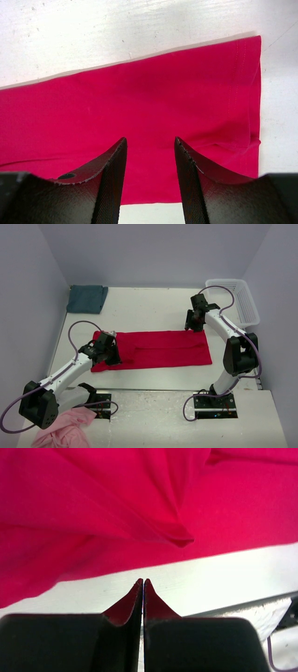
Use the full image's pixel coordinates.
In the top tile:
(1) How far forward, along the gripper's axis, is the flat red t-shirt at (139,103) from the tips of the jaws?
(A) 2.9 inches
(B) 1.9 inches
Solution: (A) 2.9 inches
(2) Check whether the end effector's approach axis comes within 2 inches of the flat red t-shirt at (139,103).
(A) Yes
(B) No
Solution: (A) Yes
